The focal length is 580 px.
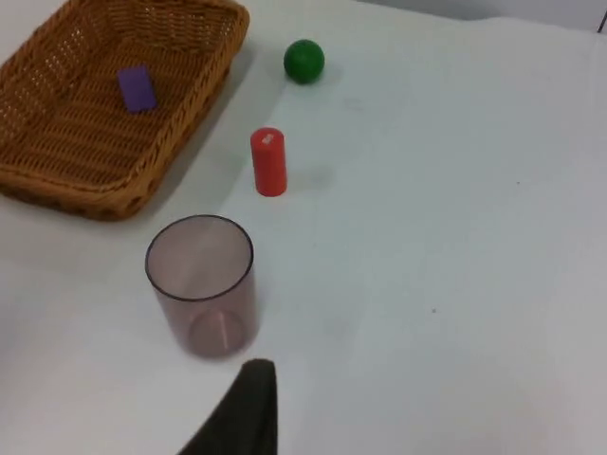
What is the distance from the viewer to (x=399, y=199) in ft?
1.735

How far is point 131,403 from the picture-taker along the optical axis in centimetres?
40.6

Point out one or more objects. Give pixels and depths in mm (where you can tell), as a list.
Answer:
- block (138, 89): 580 mm
- basket (76, 141): 568 mm
- clear cup (202, 284)

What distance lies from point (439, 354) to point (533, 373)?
67 millimetres

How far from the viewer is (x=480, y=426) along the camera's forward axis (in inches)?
15.60

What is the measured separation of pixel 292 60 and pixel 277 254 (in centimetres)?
23.7

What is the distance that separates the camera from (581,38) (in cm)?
69.6

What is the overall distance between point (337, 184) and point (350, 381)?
19.9cm

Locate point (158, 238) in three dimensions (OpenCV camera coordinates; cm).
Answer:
(-9.3, -0.4, 37.3)

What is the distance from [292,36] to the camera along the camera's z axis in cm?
69.6

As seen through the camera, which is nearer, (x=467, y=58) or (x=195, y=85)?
(x=195, y=85)

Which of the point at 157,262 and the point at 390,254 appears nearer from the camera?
the point at 157,262

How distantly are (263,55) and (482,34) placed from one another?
26.4 centimetres

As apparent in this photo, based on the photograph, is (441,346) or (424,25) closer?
(441,346)

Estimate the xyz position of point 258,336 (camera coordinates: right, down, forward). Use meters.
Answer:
(-0.034, 0.070, 0.440)

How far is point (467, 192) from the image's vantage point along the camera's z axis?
53.4cm

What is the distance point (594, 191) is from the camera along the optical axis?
53.7cm

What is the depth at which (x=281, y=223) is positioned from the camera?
0.511 metres
